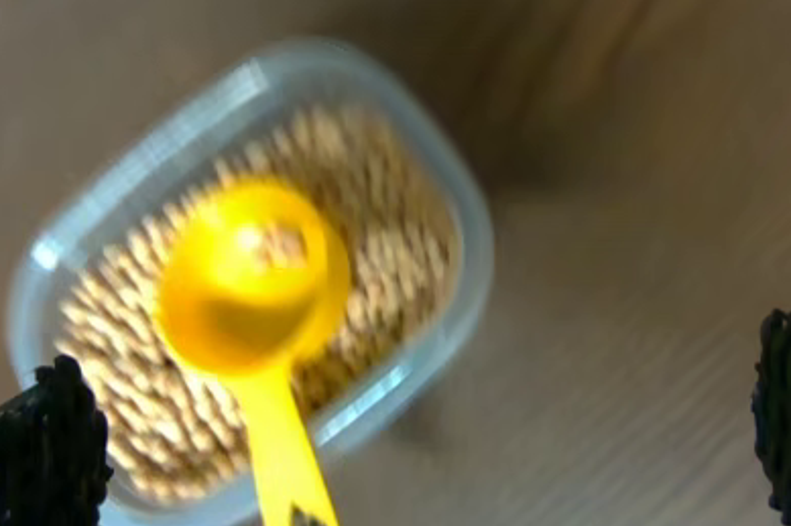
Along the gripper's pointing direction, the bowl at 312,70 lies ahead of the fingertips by 5.8 in.
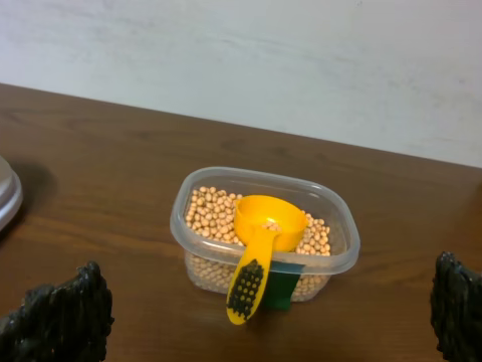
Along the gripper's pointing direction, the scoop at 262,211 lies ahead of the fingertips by 7.8 in.
